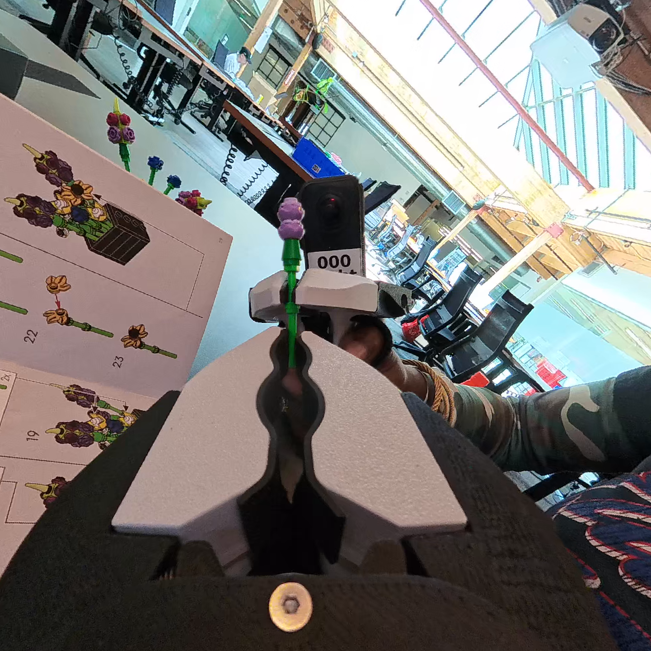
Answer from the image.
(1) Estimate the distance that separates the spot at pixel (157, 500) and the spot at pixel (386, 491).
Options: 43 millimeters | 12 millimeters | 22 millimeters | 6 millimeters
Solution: 43 millimeters
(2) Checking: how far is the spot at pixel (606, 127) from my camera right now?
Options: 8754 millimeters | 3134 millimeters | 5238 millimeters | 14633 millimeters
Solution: 5238 millimeters
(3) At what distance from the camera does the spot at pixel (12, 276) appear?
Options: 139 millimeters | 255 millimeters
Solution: 139 millimeters
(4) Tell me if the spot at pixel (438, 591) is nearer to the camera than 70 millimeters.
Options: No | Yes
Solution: Yes
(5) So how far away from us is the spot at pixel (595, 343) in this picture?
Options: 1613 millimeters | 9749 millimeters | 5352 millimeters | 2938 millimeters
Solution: 5352 millimeters
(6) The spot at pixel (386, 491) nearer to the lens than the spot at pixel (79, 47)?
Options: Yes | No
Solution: Yes
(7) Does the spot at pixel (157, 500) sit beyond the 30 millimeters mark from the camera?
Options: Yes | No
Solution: Yes
